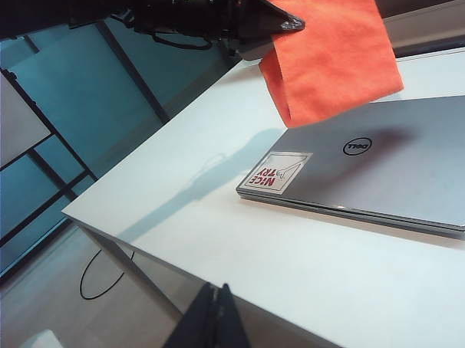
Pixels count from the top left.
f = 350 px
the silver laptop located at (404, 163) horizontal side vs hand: Right
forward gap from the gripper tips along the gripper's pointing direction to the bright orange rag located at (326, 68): 35.3 centimeters
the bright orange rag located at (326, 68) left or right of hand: Right
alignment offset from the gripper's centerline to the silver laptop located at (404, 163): Right 18.8 centimeters, then down 13.8 centimeters
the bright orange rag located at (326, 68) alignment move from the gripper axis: Right 9.2 centimeters, then down 4.0 centimeters
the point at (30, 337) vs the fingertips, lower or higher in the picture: Lower
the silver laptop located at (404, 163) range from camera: 42.0 centimeters
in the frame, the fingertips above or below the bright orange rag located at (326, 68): Below
